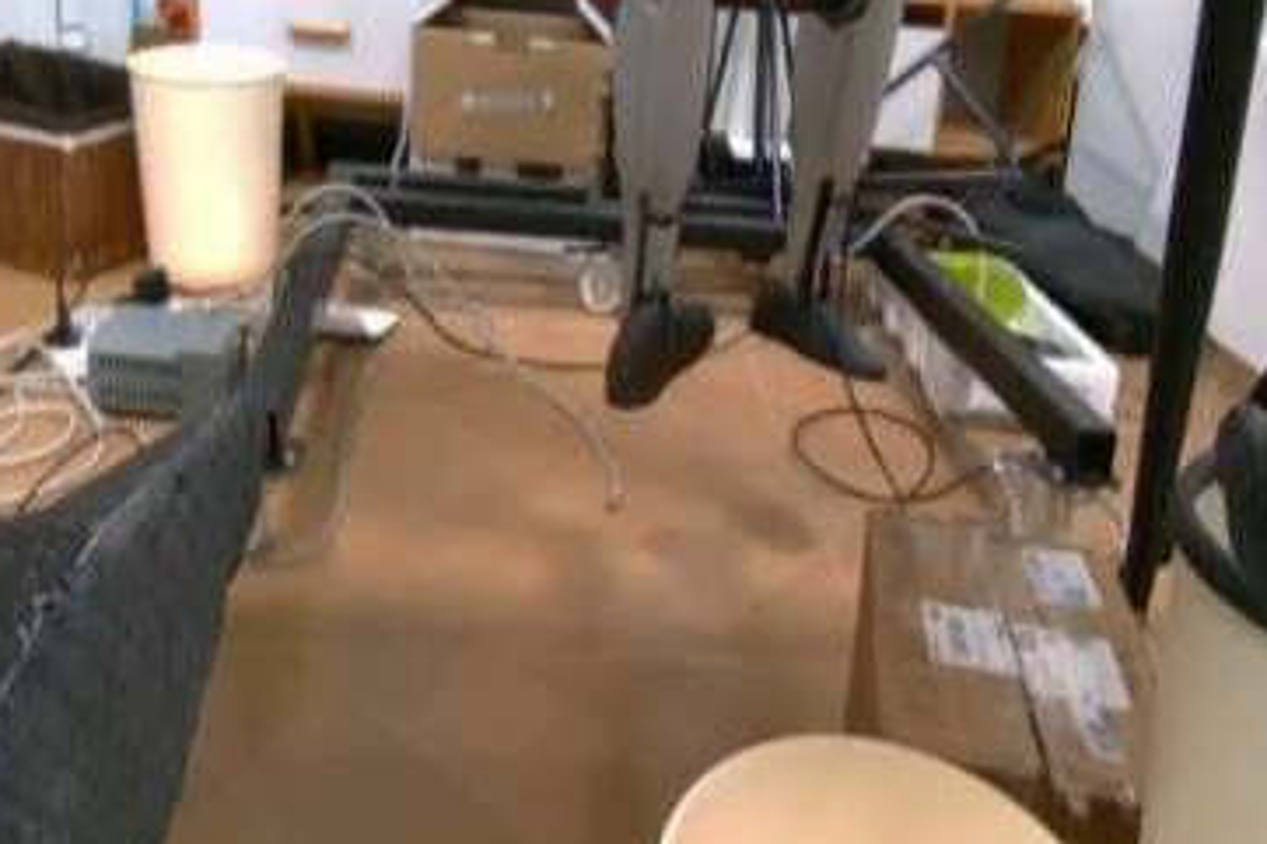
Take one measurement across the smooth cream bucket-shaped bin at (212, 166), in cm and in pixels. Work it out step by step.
Physical size ≈ 21.0 cm
Endpoints: (141, 166), (278, 166)
Size in pixels = 278 - 141 = 137 px
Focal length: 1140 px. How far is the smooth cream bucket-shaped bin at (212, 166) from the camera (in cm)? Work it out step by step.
Distance from the camera = focal length × physical size / size in pixels = 1140 × 21.0 / 137 = 174.7 cm
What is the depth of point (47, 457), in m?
1.40
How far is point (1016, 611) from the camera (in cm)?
88.8
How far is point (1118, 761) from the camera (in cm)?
74.2
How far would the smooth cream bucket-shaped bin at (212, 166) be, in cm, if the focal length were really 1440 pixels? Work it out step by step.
Distance from the camera = focal length × physical size / size in pixels = 1440 × 21.0 / 137 = 220.7 cm
